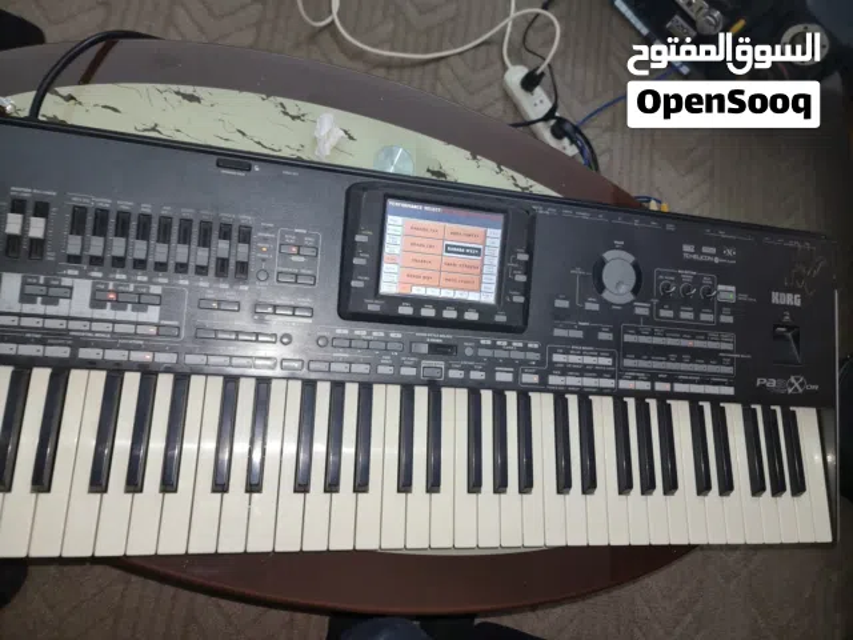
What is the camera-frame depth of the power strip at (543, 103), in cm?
128.4
